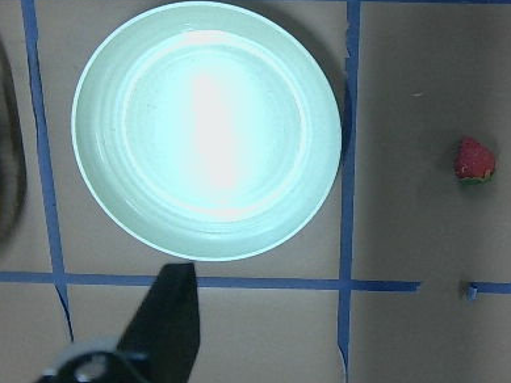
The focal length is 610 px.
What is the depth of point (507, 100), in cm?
46.3
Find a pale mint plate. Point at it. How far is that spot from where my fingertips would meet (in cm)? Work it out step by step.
Where the fingertips would meet: pixel (380, 279), depth ≈ 15.9 cm
Pale mint plate: pixel (208, 120), depth ≈ 46.3 cm
Forward = object depth − fingertip depth = 46.3 − 15.9 = 30.4 cm
Right of the fingertips ≈ -10.8 cm
Down from the fingertips ≈ -4.6 cm
Straight-line distance = √(forward² + right² + down²) = √(30.4² + (-10.8)² + (-4.6)²) = 32.6 cm
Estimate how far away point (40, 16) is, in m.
0.45
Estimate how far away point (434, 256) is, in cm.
50.1
